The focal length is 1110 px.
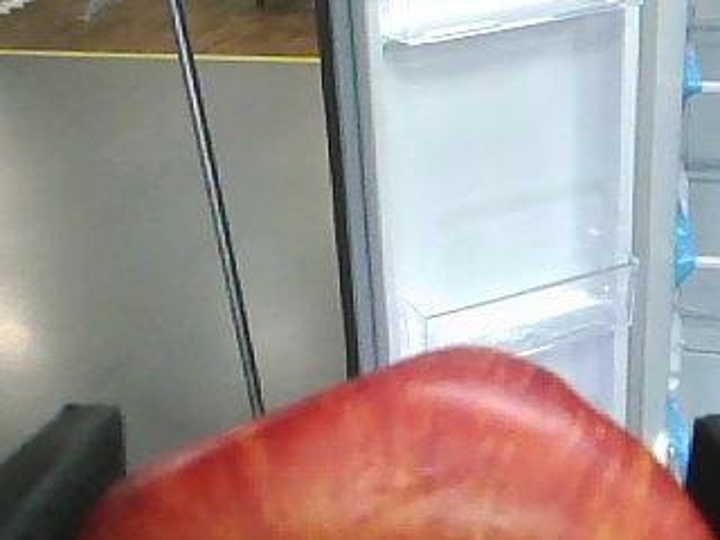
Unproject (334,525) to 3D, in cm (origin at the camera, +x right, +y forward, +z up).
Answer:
(-0.2, 9.0, -2.0)

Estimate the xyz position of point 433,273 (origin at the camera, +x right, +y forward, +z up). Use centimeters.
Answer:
(8.0, 122.8, -0.4)

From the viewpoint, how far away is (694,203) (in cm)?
184.7

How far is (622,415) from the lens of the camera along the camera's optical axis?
1391mm

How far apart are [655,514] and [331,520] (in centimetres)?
2.7

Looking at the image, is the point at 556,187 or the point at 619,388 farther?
the point at 619,388

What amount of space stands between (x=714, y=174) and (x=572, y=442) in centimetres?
182.2

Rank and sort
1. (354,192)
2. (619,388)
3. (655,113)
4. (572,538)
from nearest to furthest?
(572,538)
(354,192)
(655,113)
(619,388)

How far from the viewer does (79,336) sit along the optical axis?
2778 mm

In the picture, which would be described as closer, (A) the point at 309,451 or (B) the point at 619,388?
(A) the point at 309,451

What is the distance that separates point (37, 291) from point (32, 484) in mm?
3021

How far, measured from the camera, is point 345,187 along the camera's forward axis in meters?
1.16

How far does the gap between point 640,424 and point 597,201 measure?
31.5 cm

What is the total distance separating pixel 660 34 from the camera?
1210mm

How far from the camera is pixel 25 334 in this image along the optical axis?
9.183 feet

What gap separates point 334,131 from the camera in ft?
3.73

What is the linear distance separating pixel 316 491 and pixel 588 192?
120.4 cm

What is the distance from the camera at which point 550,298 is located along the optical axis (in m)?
1.29

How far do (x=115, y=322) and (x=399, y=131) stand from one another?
1.83 metres

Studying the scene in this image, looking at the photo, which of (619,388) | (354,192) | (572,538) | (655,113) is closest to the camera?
(572,538)

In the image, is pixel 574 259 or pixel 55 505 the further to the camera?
pixel 574 259

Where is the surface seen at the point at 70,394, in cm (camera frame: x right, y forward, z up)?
(-64.0, 252.6, -27.5)

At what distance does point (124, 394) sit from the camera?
2514 millimetres
